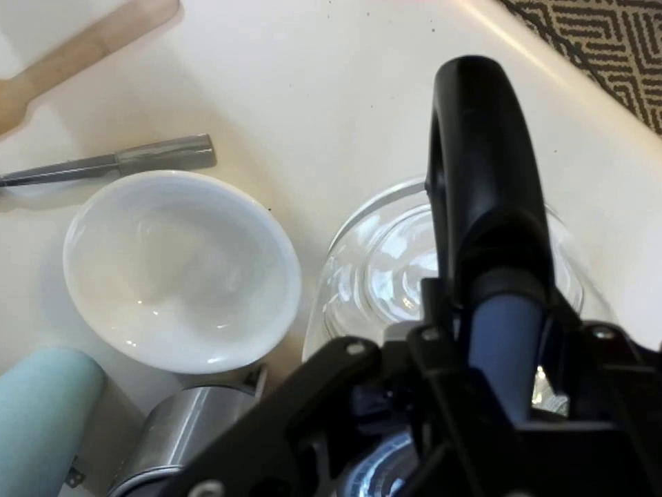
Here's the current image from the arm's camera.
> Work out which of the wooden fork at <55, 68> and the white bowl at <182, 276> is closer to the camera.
The wooden fork
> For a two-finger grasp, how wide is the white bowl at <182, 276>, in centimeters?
14.0 centimeters
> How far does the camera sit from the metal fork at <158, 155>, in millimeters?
302 millimeters
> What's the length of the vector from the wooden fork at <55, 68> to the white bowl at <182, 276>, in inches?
5.5 inches
